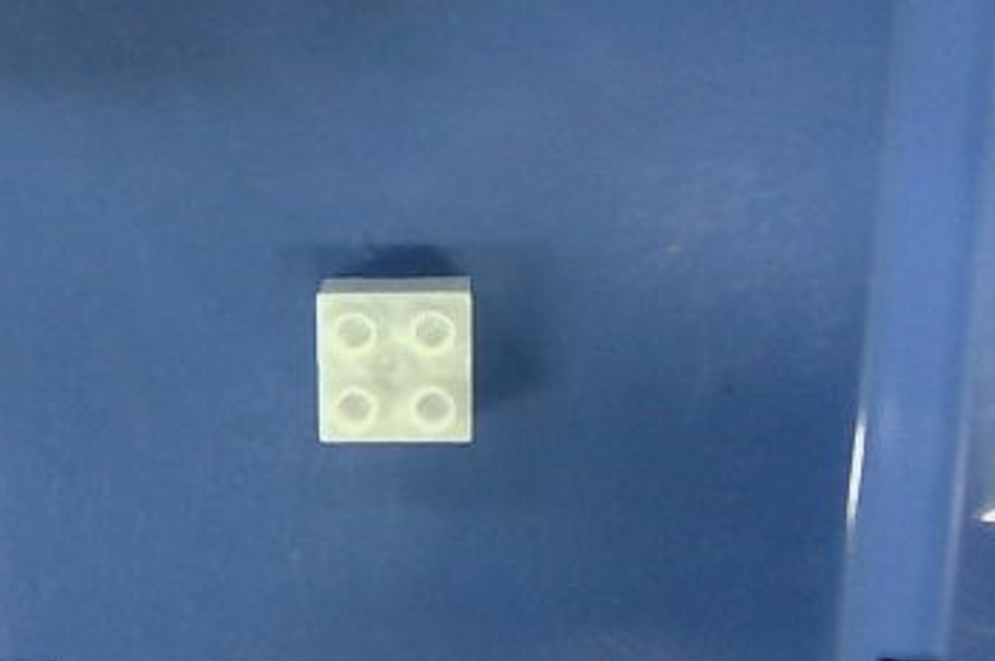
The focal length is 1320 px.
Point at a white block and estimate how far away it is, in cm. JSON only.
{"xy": [392, 334], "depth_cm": 26.5}
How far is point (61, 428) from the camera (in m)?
0.294
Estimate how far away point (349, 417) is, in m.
0.268
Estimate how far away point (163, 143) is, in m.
0.285
